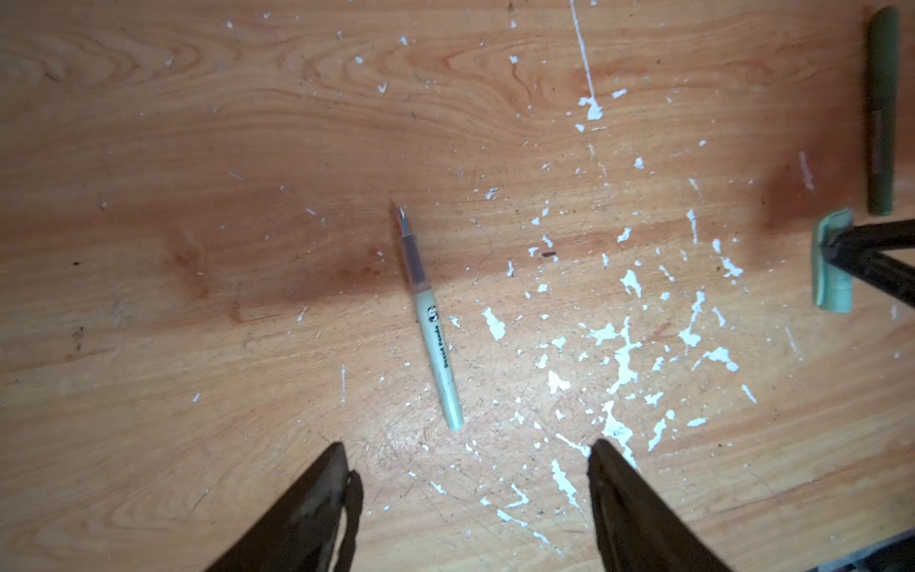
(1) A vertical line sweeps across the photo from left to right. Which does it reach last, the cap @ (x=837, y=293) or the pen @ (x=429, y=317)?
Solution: the cap
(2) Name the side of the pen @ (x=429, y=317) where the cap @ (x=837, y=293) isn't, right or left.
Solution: left
